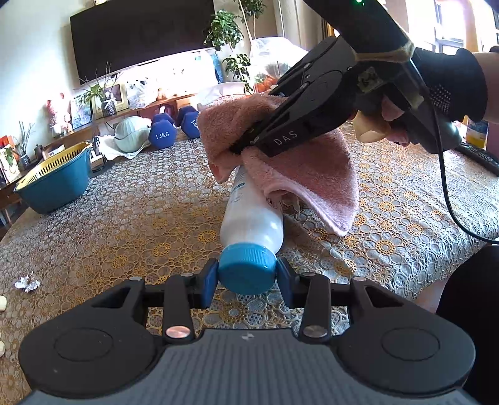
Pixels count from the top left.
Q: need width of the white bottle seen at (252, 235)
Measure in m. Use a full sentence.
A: For the white bottle seen at (252, 235), the width is 0.043 metres.
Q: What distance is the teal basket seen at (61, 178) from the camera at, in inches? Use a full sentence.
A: From the lens, the teal basket seen at (61, 178) is about 11.8 inches away.
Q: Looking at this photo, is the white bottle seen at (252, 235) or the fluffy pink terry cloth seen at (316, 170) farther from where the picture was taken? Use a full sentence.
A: Depth comparison of the white bottle seen at (252, 235) and the fluffy pink terry cloth seen at (316, 170): the farther is the fluffy pink terry cloth.
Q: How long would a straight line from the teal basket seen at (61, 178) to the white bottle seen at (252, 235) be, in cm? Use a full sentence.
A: The teal basket seen at (61, 178) and the white bottle seen at (252, 235) sit about 35.8 centimetres from each other.
